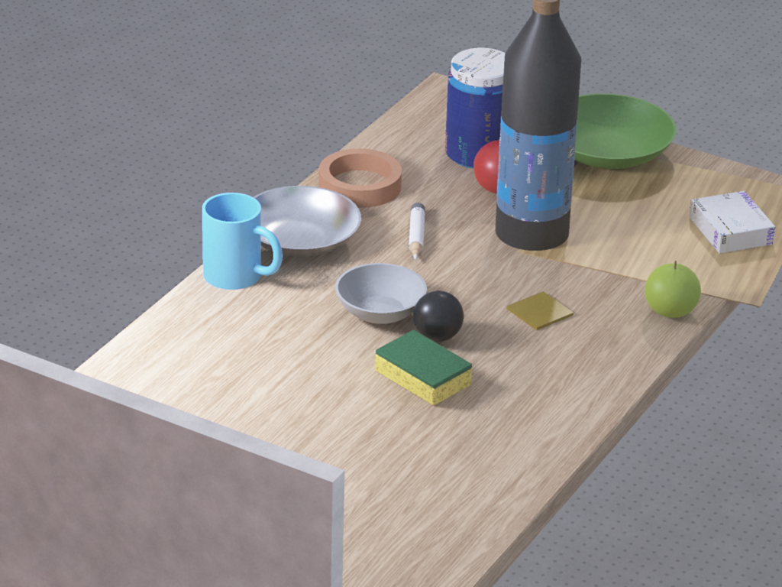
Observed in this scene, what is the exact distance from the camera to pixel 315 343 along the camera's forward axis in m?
3.09

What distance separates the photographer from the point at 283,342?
3088mm

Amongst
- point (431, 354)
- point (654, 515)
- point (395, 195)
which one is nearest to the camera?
point (431, 354)

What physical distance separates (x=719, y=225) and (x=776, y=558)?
84.1 cm

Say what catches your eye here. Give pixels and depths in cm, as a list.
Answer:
- sponge (423, 367): 300.3 cm
- jar (473, 103): 336.1 cm

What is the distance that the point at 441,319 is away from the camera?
3.06 meters

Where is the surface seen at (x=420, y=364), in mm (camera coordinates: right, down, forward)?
(32, 77, 3008)

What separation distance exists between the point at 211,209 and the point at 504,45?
2.14 metres

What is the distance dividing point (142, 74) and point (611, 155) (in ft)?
6.01

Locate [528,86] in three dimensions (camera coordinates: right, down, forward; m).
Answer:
(0.155, -0.234, 3.144)

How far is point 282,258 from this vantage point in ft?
10.33

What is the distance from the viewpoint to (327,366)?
3.05 metres

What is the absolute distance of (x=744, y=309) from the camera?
4.50 m

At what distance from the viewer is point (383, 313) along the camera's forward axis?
308.4 centimetres

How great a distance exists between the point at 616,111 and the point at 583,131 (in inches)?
2.05

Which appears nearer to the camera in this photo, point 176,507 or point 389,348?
point 176,507

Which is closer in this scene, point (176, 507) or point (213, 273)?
point (176, 507)

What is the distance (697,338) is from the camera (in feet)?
10.26
